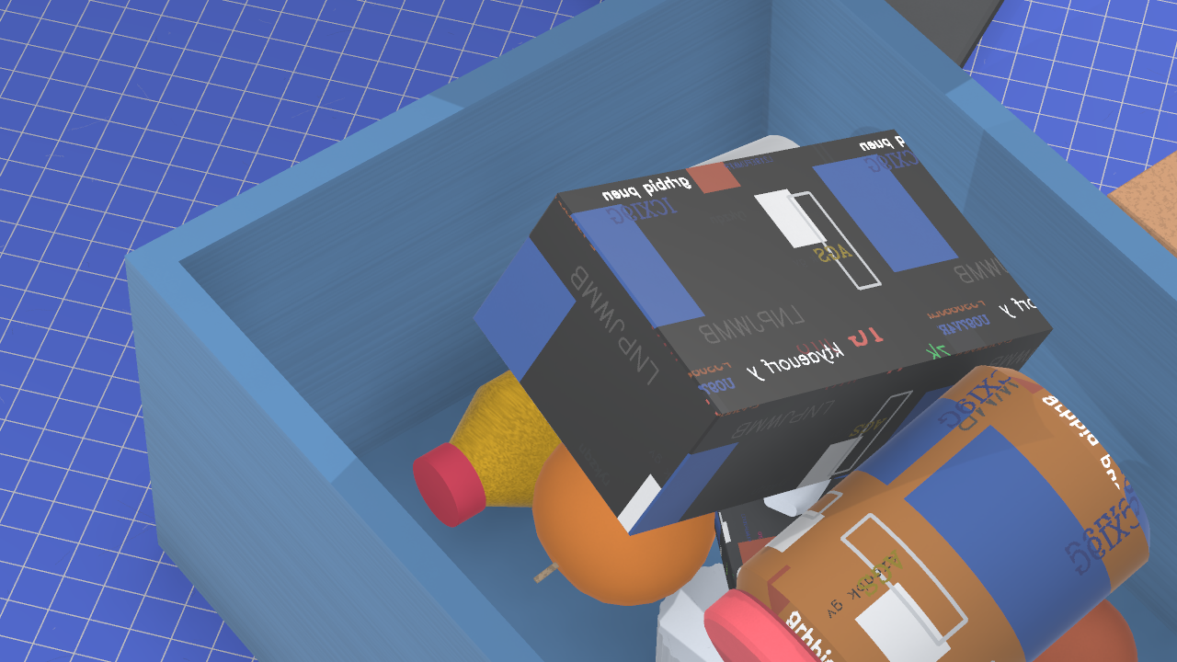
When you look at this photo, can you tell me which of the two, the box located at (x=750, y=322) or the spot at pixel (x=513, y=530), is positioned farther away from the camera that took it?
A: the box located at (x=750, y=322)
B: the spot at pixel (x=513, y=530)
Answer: B
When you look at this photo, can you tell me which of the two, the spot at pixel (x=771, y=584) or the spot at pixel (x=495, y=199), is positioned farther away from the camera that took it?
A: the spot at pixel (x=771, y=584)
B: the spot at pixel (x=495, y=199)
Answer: B
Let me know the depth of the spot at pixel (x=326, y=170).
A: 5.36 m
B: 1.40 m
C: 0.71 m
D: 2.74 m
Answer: B
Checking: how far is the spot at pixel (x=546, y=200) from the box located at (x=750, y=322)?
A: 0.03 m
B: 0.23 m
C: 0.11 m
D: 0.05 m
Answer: B
